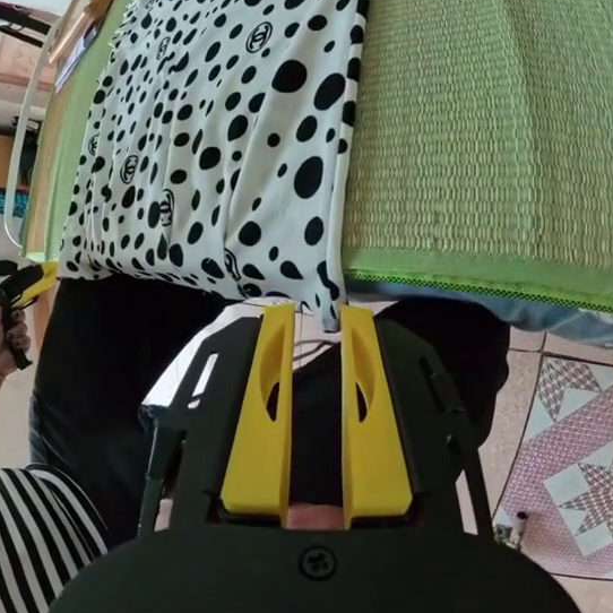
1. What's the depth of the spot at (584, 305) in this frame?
I'd estimate 13.4 cm.
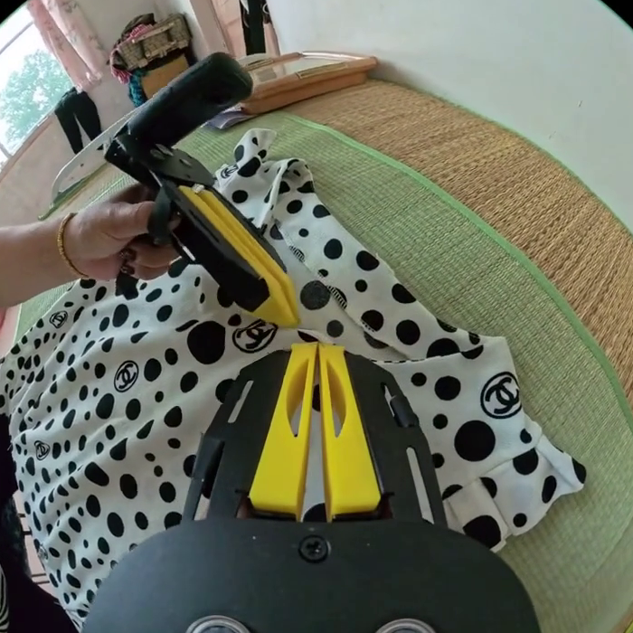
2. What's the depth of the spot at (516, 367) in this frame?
I'd estimate 17.5 cm.
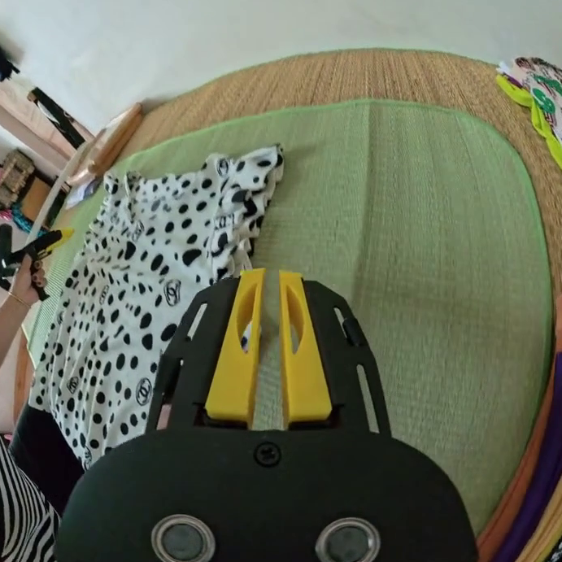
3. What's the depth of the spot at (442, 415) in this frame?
I'd estimate 16.8 cm.
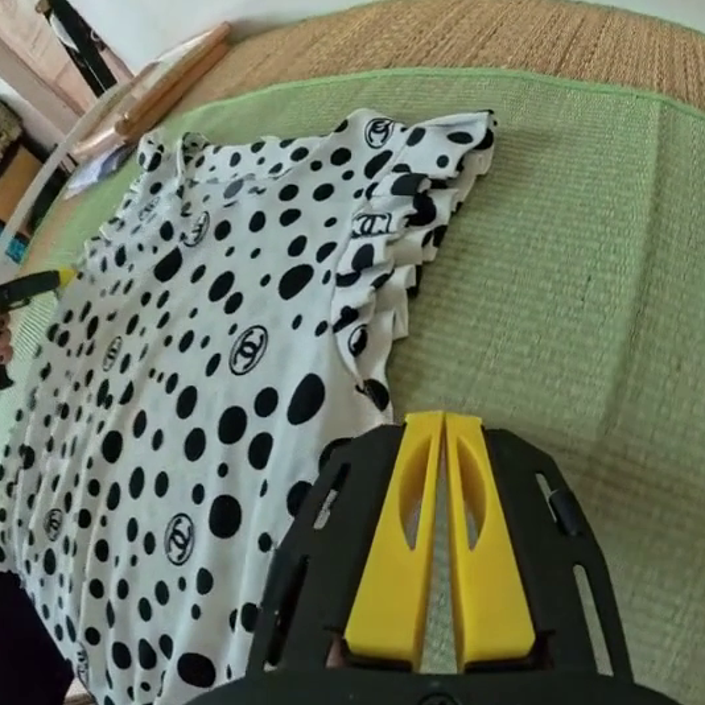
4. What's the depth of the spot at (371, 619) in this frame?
I'd estimate 5.5 cm.
